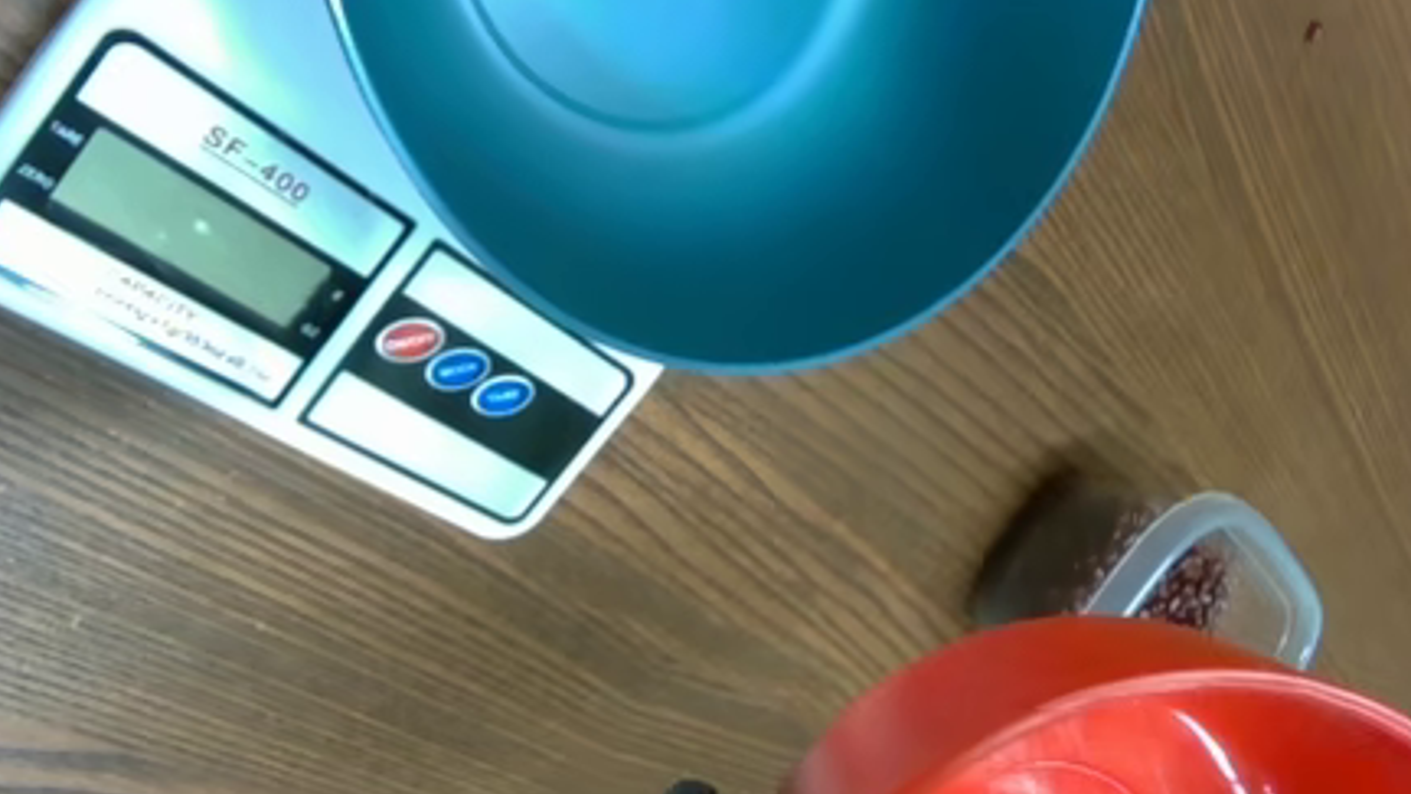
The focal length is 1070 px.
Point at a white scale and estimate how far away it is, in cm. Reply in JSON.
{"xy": [181, 210], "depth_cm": 21.8}
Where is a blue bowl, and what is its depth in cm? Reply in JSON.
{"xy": [743, 83], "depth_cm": 25.2}
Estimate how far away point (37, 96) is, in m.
0.197
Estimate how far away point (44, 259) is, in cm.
21.1
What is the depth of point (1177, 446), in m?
0.485
